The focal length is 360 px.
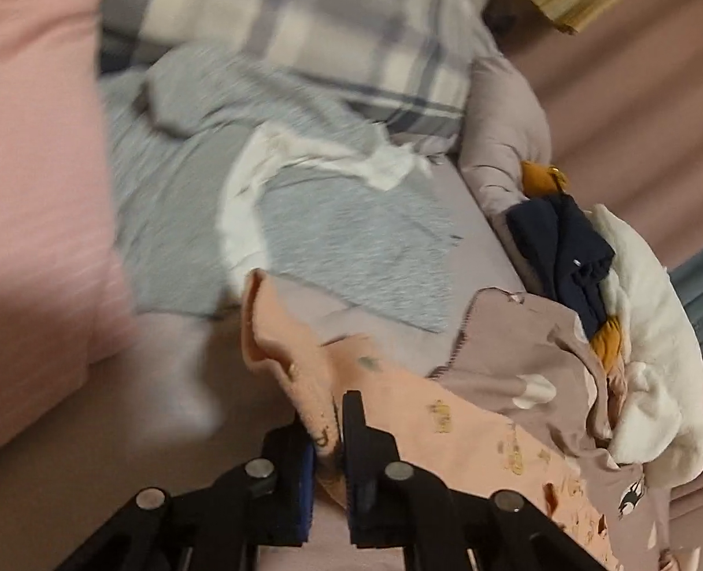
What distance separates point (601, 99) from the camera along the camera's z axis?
882mm

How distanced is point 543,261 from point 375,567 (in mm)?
490

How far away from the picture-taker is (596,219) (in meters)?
0.56

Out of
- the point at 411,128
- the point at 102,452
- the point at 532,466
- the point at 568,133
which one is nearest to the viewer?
the point at 102,452

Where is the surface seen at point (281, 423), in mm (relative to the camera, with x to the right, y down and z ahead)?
(-29, 58, 139)

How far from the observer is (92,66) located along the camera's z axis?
0.317 ft

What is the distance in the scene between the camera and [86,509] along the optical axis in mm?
70

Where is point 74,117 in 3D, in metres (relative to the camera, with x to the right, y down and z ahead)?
(-0.102, -0.066, 0.091)

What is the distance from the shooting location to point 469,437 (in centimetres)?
22.0

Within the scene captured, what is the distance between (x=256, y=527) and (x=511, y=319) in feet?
1.18

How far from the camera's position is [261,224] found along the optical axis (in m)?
0.18

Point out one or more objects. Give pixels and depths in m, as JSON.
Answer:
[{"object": "plaid pillow", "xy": [335, 21], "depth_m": 0.186}]

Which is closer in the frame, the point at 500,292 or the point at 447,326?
the point at 447,326

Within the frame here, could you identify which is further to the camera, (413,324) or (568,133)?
(568,133)

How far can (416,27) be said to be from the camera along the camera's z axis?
0.795 feet

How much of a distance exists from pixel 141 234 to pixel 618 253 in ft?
2.26

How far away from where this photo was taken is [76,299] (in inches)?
3.35

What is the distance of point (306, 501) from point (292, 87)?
21.5cm
